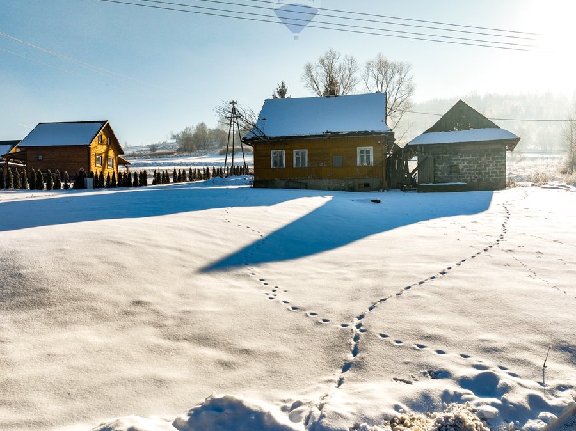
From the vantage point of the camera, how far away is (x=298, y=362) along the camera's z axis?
3.38 metres

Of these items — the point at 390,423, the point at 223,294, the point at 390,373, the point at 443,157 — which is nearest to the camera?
the point at 390,423

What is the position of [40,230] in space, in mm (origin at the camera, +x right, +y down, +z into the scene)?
(-3779, 232, 6005)

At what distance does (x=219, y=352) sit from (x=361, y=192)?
1661 centimetres

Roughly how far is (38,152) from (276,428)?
114 ft

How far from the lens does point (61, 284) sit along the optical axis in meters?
4.23

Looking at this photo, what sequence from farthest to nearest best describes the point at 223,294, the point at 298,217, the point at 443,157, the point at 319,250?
the point at 443,157
the point at 298,217
the point at 319,250
the point at 223,294

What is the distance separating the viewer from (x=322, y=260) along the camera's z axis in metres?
6.42

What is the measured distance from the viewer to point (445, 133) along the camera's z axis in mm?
21215

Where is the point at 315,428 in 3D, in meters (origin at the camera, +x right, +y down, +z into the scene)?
(0.18, 1.36, 2.45)

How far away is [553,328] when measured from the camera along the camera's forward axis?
3.83 meters

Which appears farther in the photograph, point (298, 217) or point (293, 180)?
point (293, 180)

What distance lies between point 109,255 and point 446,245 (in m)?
5.72

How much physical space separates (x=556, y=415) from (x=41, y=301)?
4555mm

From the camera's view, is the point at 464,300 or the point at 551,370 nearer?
the point at 551,370

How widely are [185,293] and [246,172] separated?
32754 millimetres

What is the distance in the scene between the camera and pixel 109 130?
110ft

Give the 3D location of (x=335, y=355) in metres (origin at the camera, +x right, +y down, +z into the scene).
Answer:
(0.43, 1.27, 3.50)

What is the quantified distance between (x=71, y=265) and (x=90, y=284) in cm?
51

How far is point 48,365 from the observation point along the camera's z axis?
10.1 ft

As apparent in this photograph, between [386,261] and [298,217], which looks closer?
[386,261]

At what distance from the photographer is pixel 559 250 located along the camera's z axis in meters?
6.70

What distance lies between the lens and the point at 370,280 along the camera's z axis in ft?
17.6
